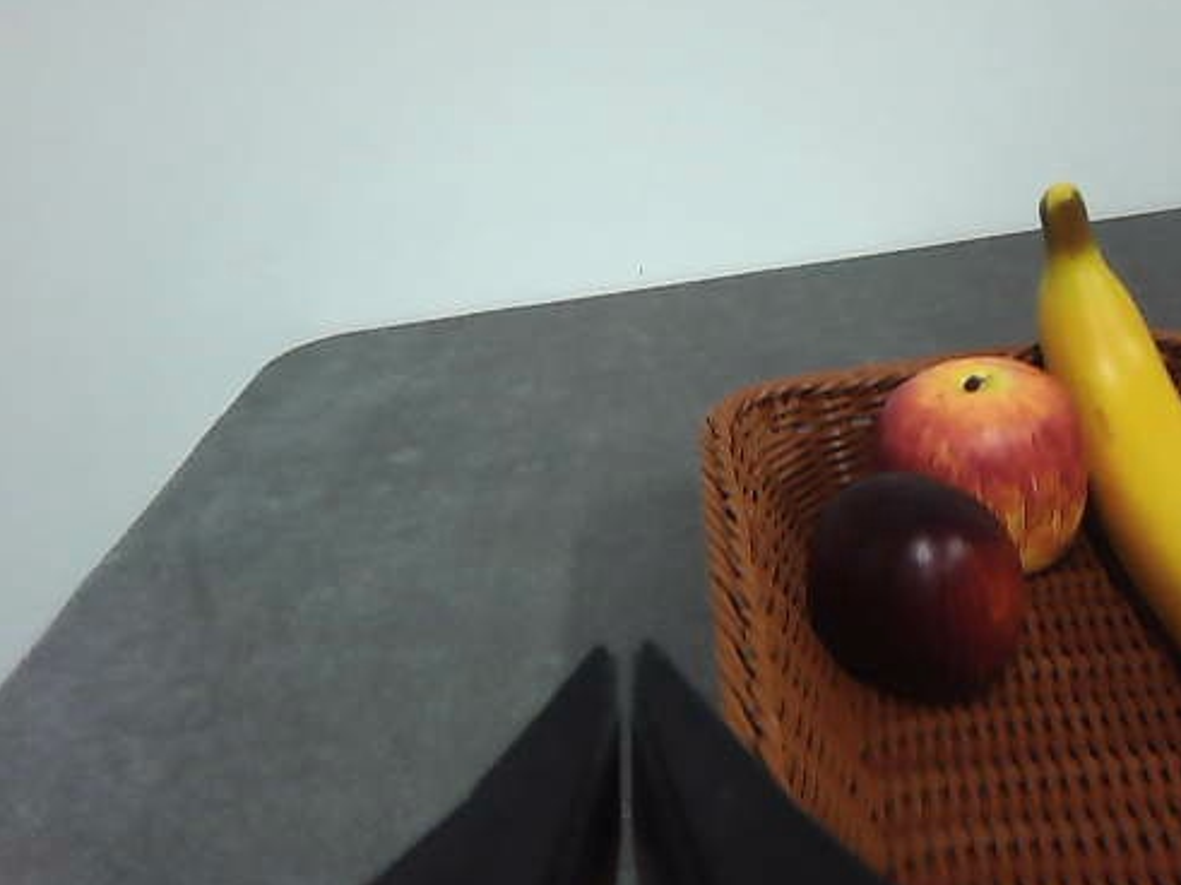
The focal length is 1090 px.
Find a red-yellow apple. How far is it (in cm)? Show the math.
Position in the image: (980, 424)
Endpoints: (909, 378), (1082, 504)
Size in the image = √((1082 - 909)² + (504 - 378)²) = 214 px
Real size ≈ 6.9 cm
Distance = focal length × real size / size in the image = 1090 × 6.9 / 214 = 35.1 cm
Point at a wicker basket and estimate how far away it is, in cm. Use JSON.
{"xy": [1085, 821], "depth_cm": 28.6}
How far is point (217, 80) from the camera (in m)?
0.69
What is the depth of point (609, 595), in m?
0.42
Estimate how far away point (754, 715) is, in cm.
26.6
